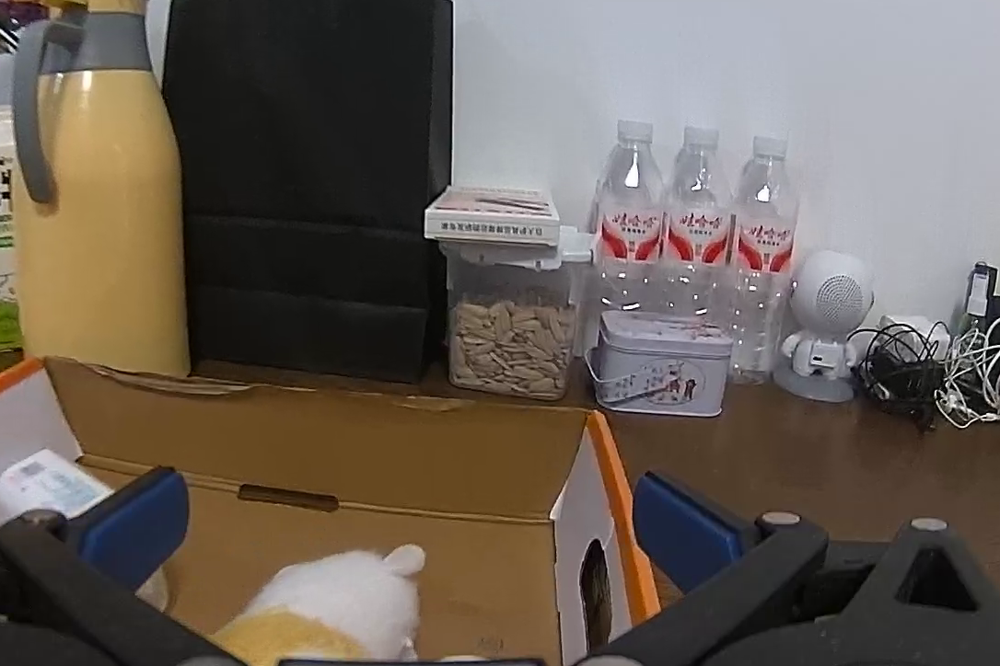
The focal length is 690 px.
will need to grip the box located at 654,364, how wide is it
=> About 0.075 m.
Quick one: depth of the box located at 654,364?
=> About 0.503 m.
